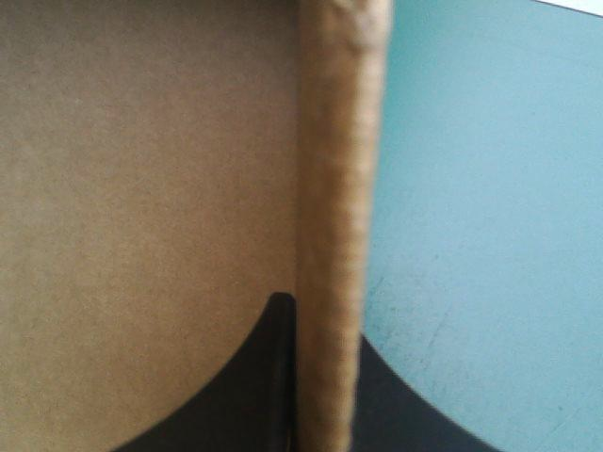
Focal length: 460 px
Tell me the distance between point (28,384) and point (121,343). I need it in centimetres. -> They're about 3.5 centimetres apart.
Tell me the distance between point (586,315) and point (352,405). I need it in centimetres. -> They're about 28.2 centimetres apart.
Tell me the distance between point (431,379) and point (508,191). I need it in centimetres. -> They're about 14.1 centimetres apart.
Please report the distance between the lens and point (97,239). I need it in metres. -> Roughly 0.152 metres.
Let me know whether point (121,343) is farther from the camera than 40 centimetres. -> no
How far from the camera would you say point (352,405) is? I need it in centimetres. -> Depth: 7.2 centimetres.
